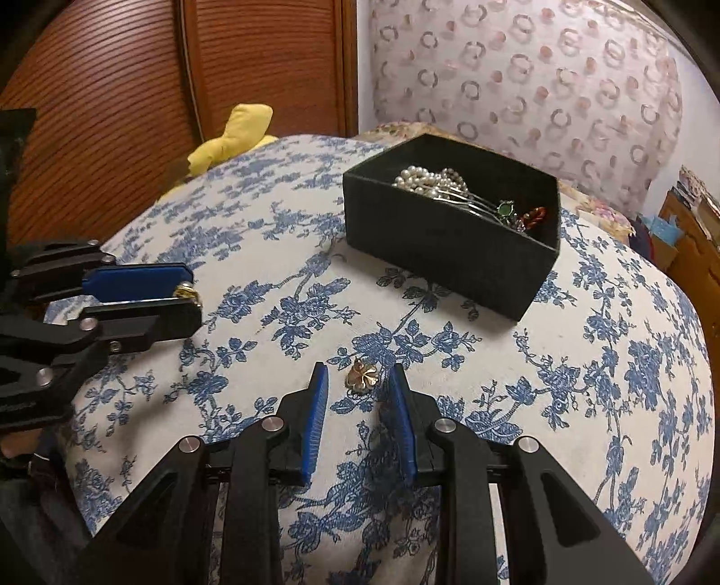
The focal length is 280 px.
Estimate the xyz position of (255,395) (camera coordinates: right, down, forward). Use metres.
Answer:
(-0.051, 0.046, 0.126)

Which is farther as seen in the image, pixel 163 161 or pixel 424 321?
pixel 163 161

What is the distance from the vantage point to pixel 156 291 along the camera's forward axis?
11.1 cm

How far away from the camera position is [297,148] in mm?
351

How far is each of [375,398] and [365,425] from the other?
0.014 m

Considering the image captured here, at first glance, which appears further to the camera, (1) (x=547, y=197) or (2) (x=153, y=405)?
(1) (x=547, y=197)

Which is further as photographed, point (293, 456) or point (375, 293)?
point (375, 293)

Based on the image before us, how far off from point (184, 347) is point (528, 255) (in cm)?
19.8

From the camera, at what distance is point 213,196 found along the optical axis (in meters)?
0.267

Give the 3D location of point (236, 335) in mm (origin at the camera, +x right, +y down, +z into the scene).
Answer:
(-70, 19, 149)

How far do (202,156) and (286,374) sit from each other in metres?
0.558

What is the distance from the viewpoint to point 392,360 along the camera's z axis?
5.45 inches

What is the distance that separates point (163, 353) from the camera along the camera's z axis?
0.140m

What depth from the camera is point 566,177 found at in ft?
4.535

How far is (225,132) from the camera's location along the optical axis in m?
0.480

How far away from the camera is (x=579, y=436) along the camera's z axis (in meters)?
0.100

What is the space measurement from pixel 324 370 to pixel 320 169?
0.834 feet
